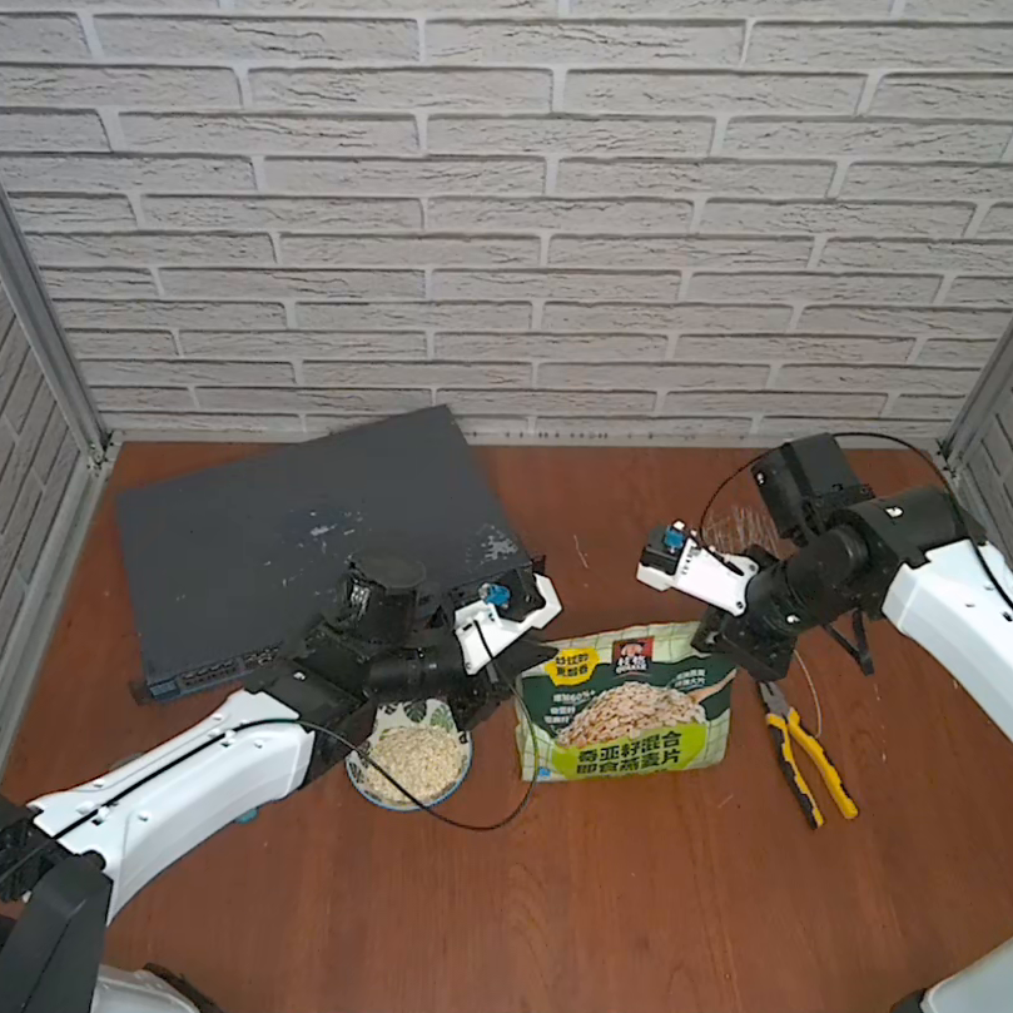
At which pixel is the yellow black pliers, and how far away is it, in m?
(786, 725), 0.954 m
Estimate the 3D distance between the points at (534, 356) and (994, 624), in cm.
74.2
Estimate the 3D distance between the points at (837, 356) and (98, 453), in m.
0.999
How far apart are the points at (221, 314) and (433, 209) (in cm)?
30.4
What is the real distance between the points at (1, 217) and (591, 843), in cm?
90.8
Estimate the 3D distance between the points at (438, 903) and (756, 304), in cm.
77.1
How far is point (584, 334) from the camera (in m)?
1.139
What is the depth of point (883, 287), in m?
1.084
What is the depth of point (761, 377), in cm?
119.9
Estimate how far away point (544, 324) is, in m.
1.133
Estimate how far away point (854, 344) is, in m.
1.153
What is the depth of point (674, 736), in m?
0.880
